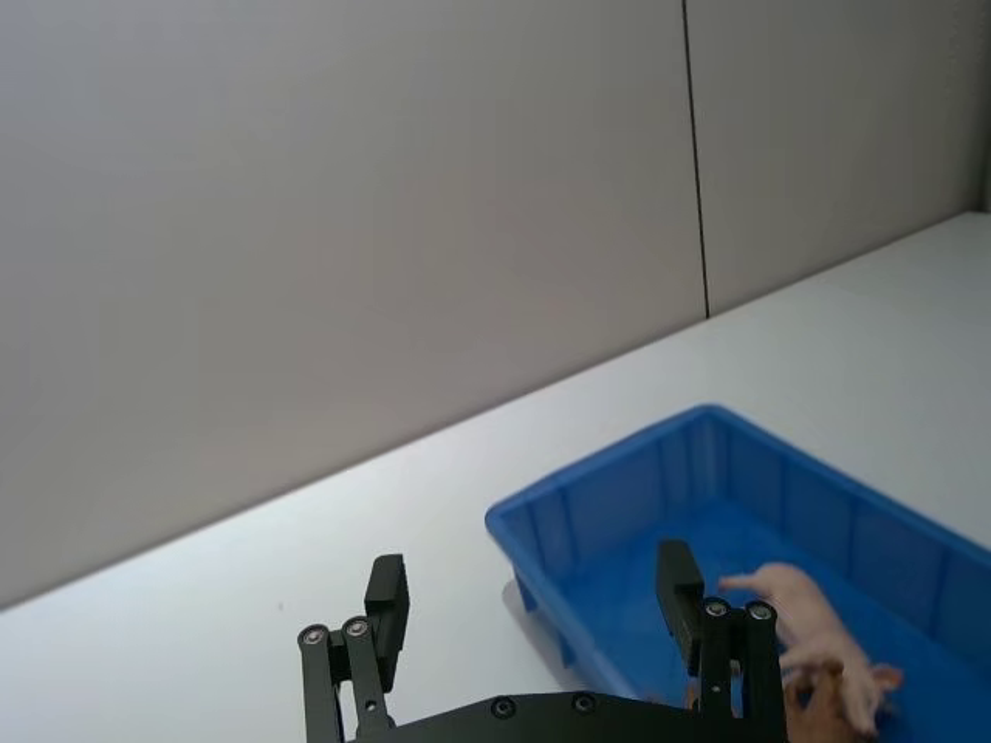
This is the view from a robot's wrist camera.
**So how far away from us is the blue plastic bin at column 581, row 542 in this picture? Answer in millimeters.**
382 mm

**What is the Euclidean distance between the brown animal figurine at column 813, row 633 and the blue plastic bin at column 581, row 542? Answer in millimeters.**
137 mm

